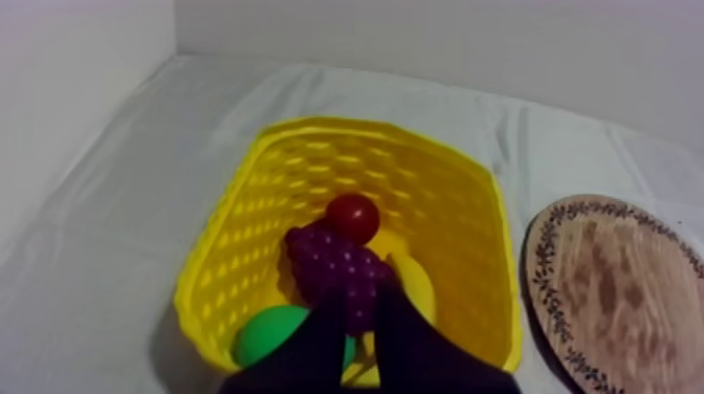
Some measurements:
the small red fruit aperture needed	4.7 centimeters
camera-to-yellow basket distance	32.1 centimeters
